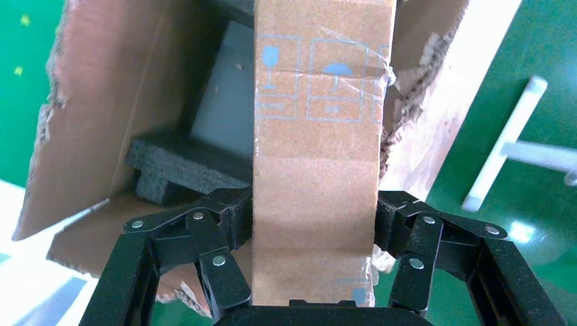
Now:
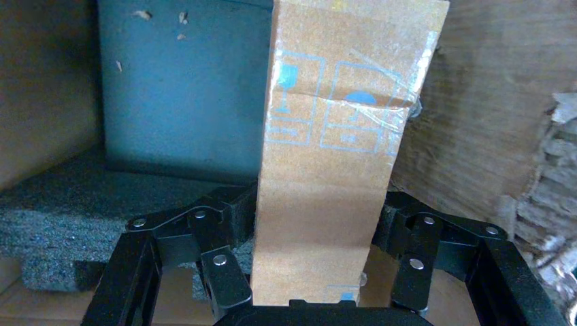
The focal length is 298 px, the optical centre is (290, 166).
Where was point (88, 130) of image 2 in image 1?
[180, 118]
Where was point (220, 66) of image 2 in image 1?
hidden
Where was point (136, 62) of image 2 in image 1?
[225, 89]
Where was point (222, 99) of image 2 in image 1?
hidden
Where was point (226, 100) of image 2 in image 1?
hidden
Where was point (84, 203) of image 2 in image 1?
[183, 154]
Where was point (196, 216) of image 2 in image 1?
on the gripper
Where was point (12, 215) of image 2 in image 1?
[150, 149]
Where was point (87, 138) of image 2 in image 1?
[177, 122]
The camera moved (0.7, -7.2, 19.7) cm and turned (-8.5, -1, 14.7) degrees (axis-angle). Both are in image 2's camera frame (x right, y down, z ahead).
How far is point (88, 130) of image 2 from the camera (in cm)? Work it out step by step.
In image 1: (180, 118)
Lens distortion: small
Without the rotation = (180, 118) rotated by (8.5, 1, -14.7) degrees = (168, 102)
Shift in x = 168 − 88 = 80 px
Pixels from centre = 168 − 290 = -122 px
Depth = (focal length × move right − pixels from centre × move ahead) / shift = (298 × 0.7 − (-122) × 19.7) / 80 = (208.6 − (-2403.4)) / 80 = 2612 / 80 = 32.6 cm
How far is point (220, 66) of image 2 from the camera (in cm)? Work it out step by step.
In image 1: hidden, so can't triangulate
Depth ≈ 28.6 cm
